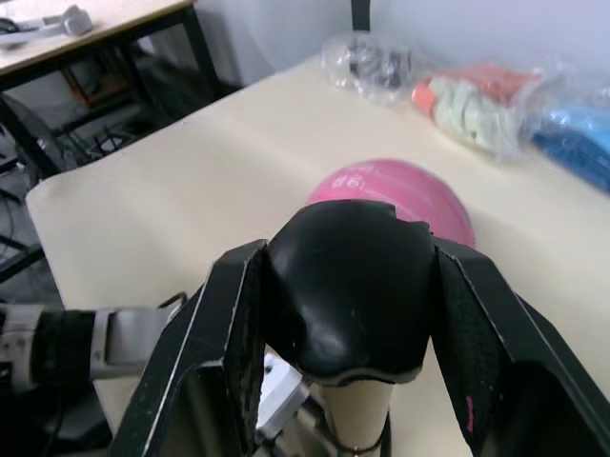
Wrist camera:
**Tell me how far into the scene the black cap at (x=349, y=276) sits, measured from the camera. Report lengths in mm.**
78

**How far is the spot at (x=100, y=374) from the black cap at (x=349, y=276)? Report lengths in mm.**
317

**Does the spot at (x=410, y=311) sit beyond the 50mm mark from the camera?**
Yep.

